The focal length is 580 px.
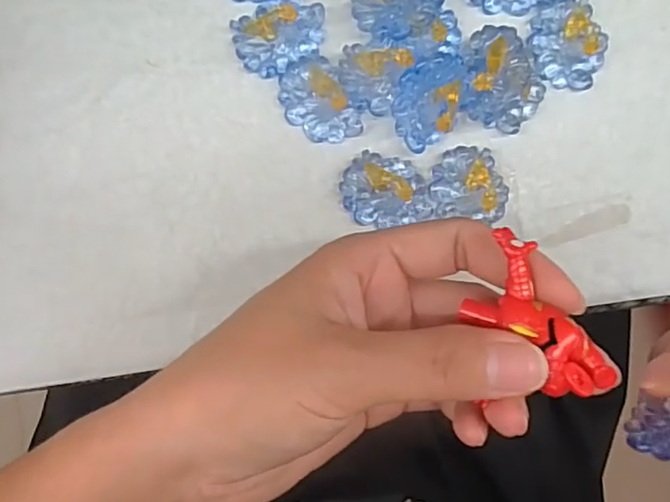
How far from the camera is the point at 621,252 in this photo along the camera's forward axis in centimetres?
24.5

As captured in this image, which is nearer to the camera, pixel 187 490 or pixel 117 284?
pixel 187 490

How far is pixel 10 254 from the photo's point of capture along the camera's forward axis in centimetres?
23.9

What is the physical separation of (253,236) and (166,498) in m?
0.107

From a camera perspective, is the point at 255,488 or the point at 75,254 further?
the point at 75,254

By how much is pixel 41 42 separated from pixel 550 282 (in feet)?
0.718

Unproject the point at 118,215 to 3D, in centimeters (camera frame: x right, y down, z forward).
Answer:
(-8.9, -1.5, 24.1)

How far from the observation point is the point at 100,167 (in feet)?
0.788

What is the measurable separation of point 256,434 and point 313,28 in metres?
0.163

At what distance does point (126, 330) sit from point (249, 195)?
0.246 ft

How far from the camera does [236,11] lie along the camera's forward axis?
238mm

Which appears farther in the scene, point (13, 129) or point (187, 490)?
point (13, 129)

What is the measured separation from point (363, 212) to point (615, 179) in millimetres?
108

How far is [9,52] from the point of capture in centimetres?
24.0

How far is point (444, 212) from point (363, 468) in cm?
15.8

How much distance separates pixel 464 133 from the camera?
0.796 ft

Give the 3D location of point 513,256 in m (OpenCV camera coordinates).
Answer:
(0.049, 0.002, 0.159)

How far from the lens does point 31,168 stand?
239 millimetres

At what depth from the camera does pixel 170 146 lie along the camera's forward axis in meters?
0.240

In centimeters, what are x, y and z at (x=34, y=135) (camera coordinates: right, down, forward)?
(-12.3, -4.8, 24.0)

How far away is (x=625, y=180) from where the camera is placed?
9.62 inches
